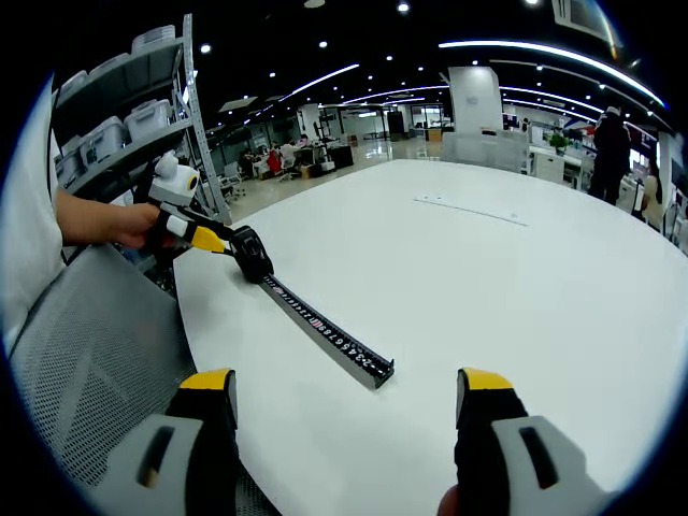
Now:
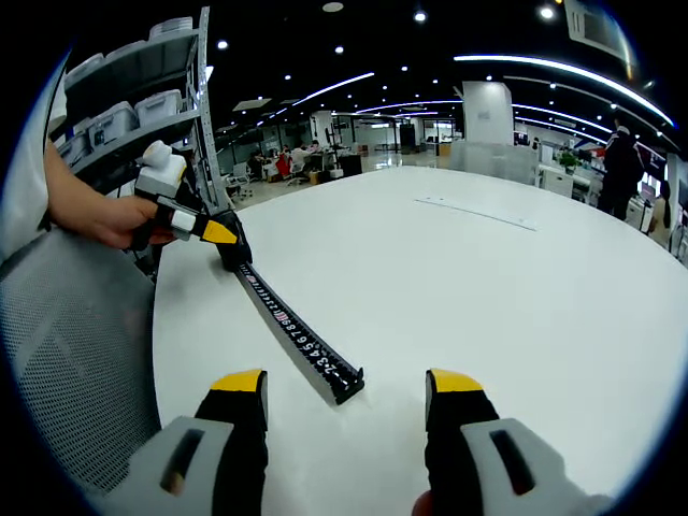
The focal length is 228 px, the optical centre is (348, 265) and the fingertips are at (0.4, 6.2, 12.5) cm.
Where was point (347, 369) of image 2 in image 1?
[381, 361]
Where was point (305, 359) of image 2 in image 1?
[346, 357]
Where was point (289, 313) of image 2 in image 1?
[323, 319]
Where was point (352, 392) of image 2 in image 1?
[385, 378]
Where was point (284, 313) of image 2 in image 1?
[318, 320]
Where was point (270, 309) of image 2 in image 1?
[305, 317]
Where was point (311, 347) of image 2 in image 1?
[348, 347]
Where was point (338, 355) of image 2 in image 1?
[371, 351]
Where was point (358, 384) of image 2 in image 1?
[390, 371]
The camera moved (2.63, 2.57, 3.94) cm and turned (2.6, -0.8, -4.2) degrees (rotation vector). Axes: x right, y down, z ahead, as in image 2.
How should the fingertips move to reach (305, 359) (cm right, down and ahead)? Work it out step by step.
Match in image 1: (346, 357)
Lens distortion: small
Without the rotation = (346, 357) rotated by (-2.6, 0.8, 4.2) degrees = (342, 369)
Shift in x = 342 - 305 = 37 px
Pixels from centre = 342 - 348 = -6 px
Depth = (focal length · move right - pixels from centre · move ahead) / shift = (228 · 2.63 - (-6) · 3.94) / 37 = (599.64 - (-23.64)) / 37 = 623.28 / 37 = 16.8 cm
Right of the camera ≈ -3.4 cm
Down from the camera ≈ 7.5 cm
Offset = (right, down, depth) - fingertips = (-3.4, 7.5, 16.8) - (0.4, 6.2, 12.5) = (-3.8, 1.3, 4.3) cm
Between the fingers? no
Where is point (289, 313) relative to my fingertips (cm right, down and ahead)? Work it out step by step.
Match in image 1: (323, 319)
Lens distortion: small
Without the rotation = (323, 319) rotated by (-2.6, 0.8, 4.2) degrees = (322, 328)
Shift in x = 322 - 289 = 33 px
Pixels from centre = 322 - 348 = -26 px
Depth = (focal length · move right - pixels from centre · move ahead) / shift = (228 · 2.63 - (-26) · 3.94) / 33 = (599.64 - (-102.44)) / 33 = 702.08 / 33 = 21.3 cm
Right of the camera ≈ -5.7 cm
Down from the camera ≈ 4.7 cm
Offset = (right, down, depth) - fingertips = (-5.7, 4.7, 21.3) - (0.4, 6.2, 12.5) = (-6.1, -1.5, 8.8) cm
Between the fingers? no
